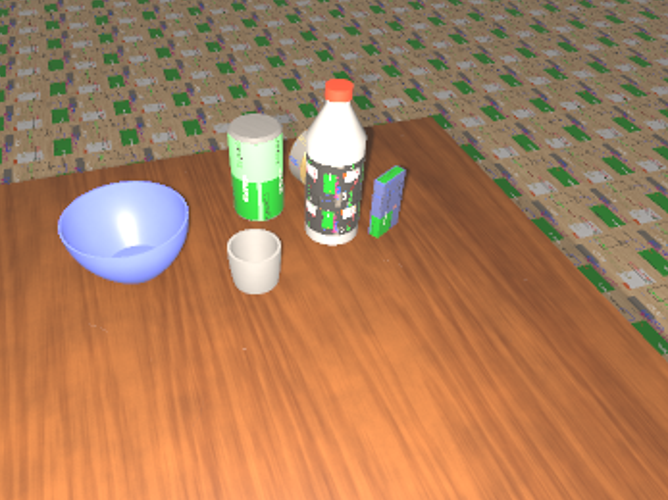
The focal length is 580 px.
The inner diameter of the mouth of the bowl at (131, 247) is 13.5 cm.
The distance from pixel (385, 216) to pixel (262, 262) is 18.7 cm.
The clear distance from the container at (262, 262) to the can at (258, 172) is 7.3 cm.
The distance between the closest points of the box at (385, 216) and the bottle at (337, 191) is 1.5 cm.
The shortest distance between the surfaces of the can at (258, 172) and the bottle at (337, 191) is 3.6 cm.
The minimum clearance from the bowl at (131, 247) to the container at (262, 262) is 4.7 cm.
